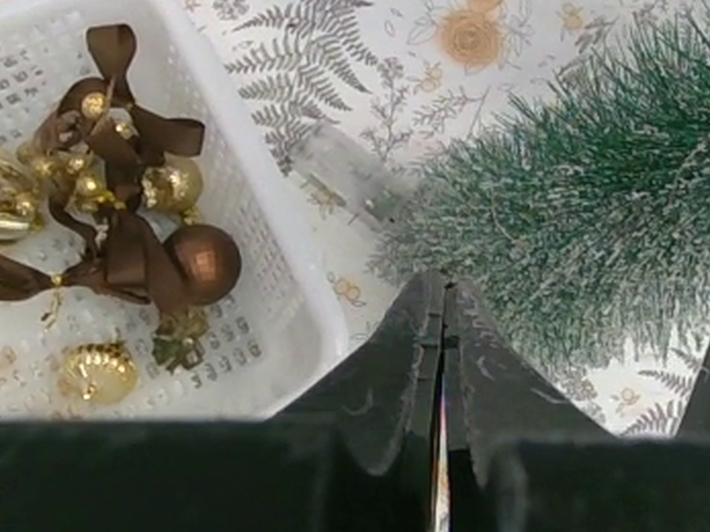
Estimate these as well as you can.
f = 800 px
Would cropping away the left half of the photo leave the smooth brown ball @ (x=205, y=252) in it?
no
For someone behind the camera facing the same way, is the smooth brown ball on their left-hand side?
yes
